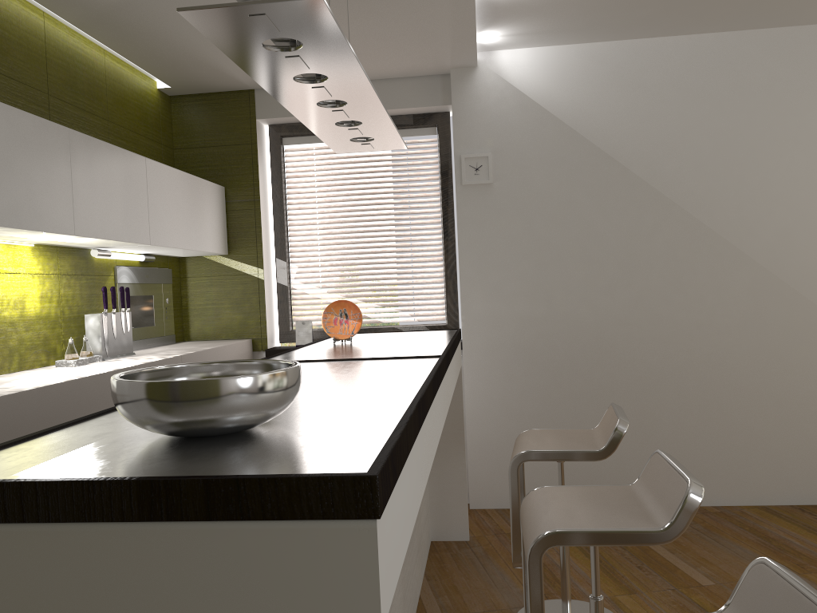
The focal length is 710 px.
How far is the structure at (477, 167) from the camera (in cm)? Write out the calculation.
Edge pixels: (461, 169), (493, 169)
True size ≈ 19.0 cm
Size in the image = 493 − 461 = 32 px
Distance = focal length × true size / size in the image = 710 × 19.0 / 32 = 421.6 cm
